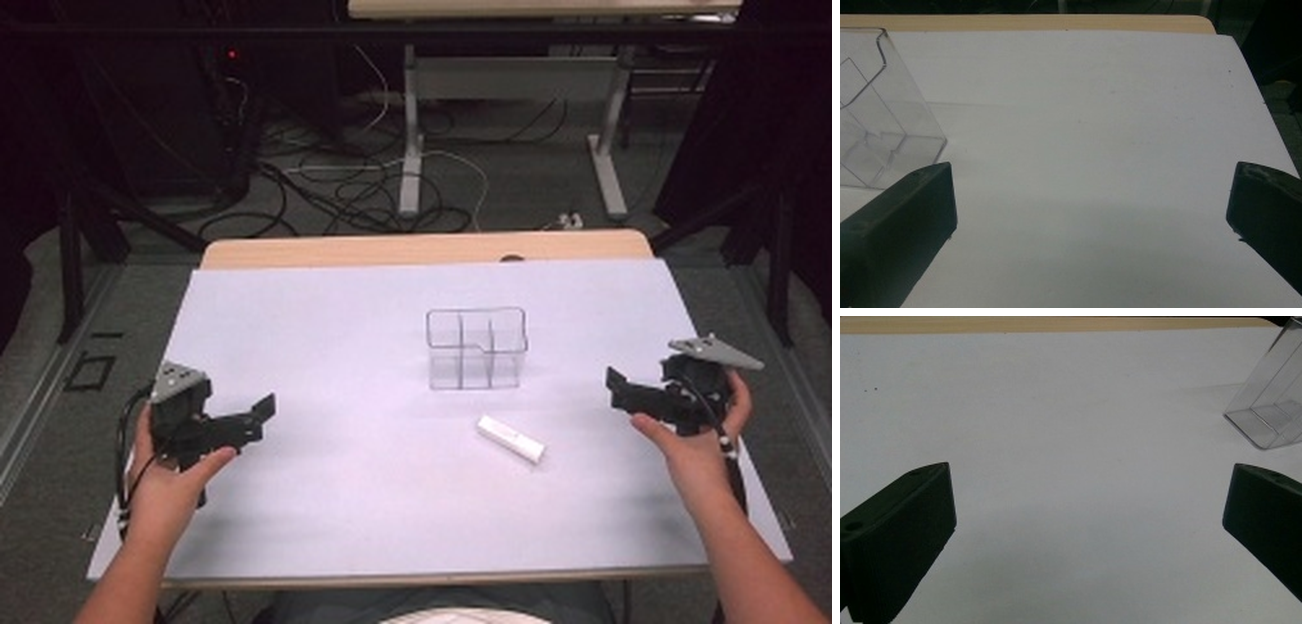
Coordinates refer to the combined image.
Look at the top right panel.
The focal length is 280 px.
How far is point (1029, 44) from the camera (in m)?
0.35
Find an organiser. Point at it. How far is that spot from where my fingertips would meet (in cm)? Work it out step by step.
Where the fingertips would meet: pixel (1086, 170), depth ≈ 11.2 cm
Organiser: pixel (851, 109), depth ≈ 16.3 cm
Ahead = object depth - fingertip depth = 16.3 - 11.2 = 5.1 cm
Right of the fingertips ≈ -13.4 cm
Down from the fingertips ≈ -3.2 cm
Total distance = √(ahead² + right² + down²) = √(5.1² + (-13.4)² + (-3.2)²) = 14.7 cm
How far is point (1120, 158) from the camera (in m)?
0.23
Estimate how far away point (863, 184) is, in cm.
22.2
